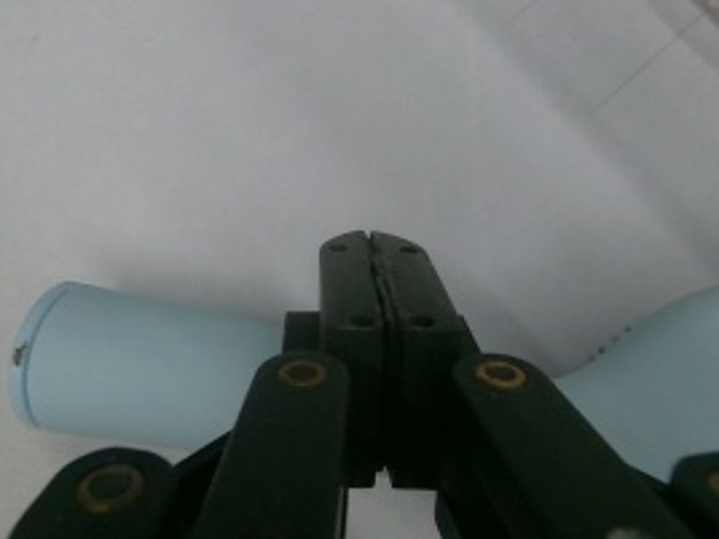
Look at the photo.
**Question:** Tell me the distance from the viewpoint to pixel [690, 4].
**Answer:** Looks like 15.1 centimeters.

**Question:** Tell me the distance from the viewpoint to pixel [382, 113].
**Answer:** Looks like 14.4 centimeters.

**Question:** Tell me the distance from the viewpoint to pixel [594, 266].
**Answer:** Looks like 14.0 centimeters.

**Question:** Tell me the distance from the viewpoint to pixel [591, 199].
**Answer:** Looks like 14.2 centimeters.

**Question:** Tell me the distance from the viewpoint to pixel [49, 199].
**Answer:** Looks like 13.8 centimeters.

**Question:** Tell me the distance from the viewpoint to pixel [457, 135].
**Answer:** Looks like 14.4 centimeters.

